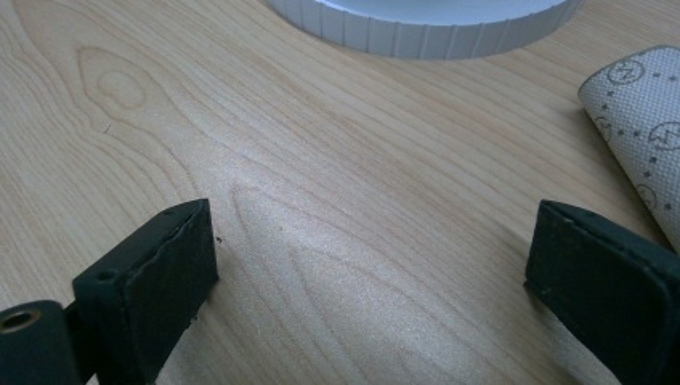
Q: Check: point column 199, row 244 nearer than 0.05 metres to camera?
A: no
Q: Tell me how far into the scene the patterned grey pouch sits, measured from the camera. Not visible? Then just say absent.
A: approximately 0.098 metres
